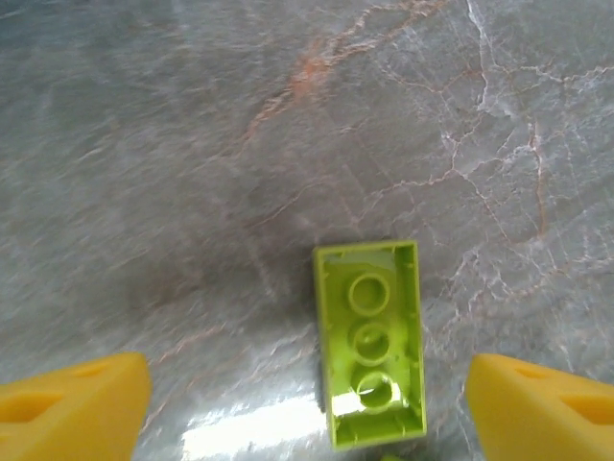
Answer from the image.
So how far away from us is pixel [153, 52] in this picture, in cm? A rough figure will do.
12 cm.
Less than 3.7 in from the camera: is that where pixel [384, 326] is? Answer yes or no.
No.
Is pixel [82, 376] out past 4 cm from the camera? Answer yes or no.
Yes.
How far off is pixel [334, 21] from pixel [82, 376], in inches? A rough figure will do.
5 in.
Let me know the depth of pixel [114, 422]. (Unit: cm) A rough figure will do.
8 cm.
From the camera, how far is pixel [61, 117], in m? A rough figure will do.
0.11 m.
